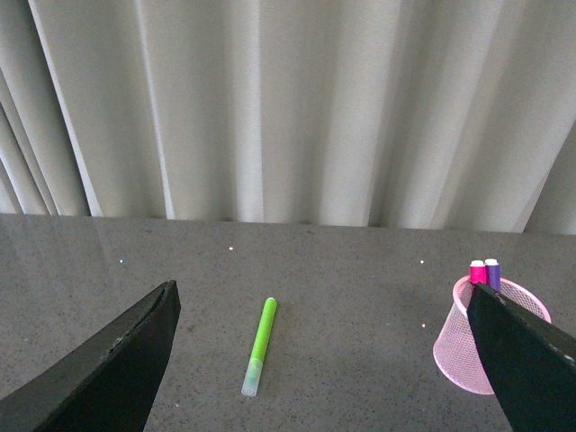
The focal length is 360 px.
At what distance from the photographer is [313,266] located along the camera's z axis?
555 mm

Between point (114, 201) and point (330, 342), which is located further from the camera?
point (114, 201)

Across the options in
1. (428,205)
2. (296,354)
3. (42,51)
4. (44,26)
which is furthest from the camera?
(428,205)

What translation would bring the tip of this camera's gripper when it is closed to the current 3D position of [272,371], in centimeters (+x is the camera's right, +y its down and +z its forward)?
(-2.7, 14.3, 29.2)

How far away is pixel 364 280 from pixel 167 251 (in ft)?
1.02

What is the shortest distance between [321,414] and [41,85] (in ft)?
1.90

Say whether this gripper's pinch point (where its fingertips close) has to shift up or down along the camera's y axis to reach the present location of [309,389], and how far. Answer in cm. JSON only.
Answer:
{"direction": "down", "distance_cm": 15.5}

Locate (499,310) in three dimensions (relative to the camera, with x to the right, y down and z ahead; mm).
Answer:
(51, 22, 87)

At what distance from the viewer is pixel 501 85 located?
21.97 inches

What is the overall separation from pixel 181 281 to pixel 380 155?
0.37 meters

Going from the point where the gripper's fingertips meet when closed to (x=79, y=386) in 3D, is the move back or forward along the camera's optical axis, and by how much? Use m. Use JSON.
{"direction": "back", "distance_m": 0.040}

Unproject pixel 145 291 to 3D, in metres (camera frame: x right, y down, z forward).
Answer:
(-0.197, 0.096, 0.493)

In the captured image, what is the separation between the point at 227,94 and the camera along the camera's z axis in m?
0.56

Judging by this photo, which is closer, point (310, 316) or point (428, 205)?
point (310, 316)

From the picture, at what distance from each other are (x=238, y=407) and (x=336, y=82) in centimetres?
44.9

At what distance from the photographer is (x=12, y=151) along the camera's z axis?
0.57 m

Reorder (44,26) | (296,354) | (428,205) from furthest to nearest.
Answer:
(428,205) → (44,26) → (296,354)

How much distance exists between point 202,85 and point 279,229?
0.27 metres

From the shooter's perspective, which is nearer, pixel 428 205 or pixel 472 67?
pixel 472 67

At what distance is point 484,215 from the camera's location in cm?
67.6

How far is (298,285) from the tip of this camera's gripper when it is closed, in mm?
421

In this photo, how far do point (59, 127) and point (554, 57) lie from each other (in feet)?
2.47

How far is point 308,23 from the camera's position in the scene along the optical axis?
490 mm

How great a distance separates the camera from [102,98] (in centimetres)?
54.7

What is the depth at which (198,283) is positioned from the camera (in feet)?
1.68

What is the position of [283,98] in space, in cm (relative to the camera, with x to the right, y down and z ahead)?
(-0.7, -18.4, 53.6)

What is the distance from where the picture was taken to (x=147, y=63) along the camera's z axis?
492 millimetres
